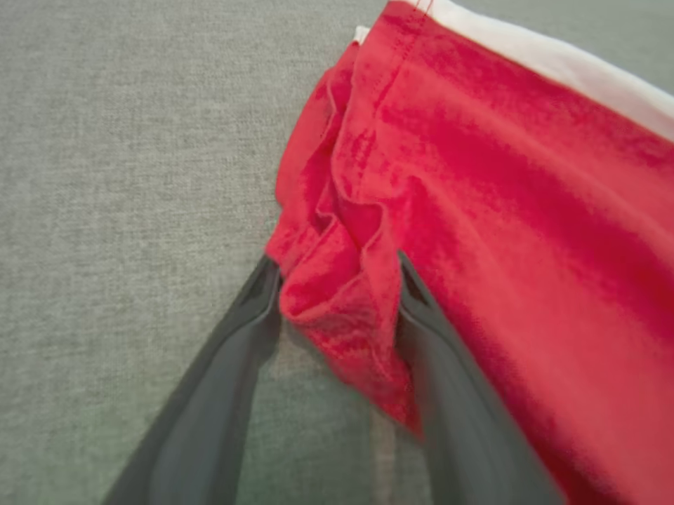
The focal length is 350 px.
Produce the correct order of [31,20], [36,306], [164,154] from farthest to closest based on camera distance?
[31,20] → [164,154] → [36,306]

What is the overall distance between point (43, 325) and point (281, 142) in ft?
0.290

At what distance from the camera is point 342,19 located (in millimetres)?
166

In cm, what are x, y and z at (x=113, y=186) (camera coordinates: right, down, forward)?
(-6.9, -2.0, 10.1)

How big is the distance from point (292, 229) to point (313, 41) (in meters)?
0.103

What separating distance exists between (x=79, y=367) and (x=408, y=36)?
16.6cm

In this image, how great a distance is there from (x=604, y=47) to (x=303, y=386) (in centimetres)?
26.9

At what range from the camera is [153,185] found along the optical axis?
10.3cm

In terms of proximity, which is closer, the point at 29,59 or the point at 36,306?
the point at 36,306

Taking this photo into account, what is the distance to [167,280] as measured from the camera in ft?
0.301

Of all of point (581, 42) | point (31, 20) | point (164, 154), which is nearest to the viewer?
point (164, 154)

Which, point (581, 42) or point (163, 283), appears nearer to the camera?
point (163, 283)

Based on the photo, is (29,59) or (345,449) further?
(29,59)

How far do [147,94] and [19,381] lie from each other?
0.100 m

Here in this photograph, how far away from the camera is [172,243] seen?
0.316 ft

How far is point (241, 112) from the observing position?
0.123m

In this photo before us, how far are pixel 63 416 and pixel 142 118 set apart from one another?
9.4cm

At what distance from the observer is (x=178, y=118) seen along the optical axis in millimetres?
117

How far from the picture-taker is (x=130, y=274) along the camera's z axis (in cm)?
9.1

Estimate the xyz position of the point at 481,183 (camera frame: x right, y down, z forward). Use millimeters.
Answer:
(52, -25, 124)

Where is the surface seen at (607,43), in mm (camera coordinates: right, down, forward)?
(172, -133, 210)

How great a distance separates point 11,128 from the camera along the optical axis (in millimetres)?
104

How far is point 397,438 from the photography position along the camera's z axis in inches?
3.41
